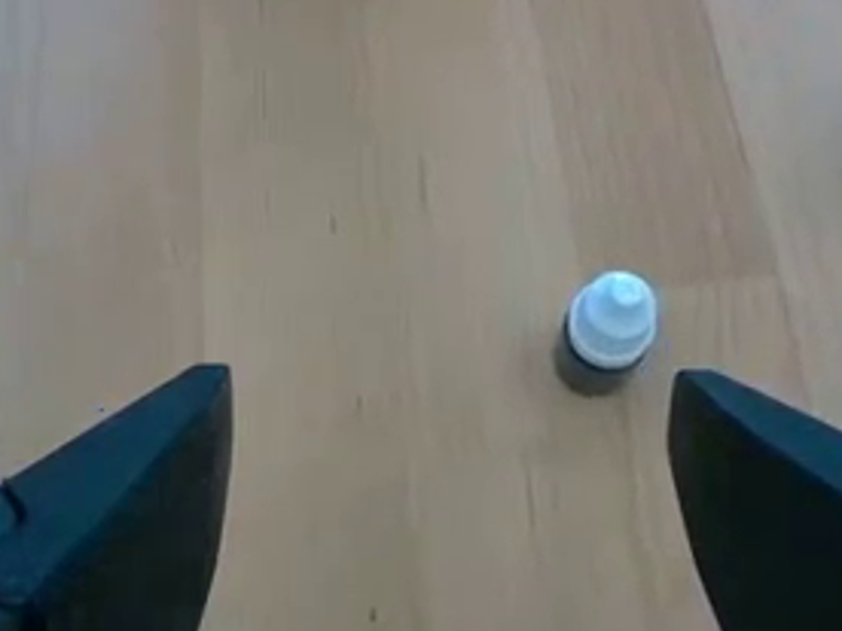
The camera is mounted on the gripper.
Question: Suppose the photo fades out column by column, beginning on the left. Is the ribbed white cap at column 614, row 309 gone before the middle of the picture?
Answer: No

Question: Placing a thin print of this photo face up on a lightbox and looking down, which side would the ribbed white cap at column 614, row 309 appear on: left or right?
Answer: Right

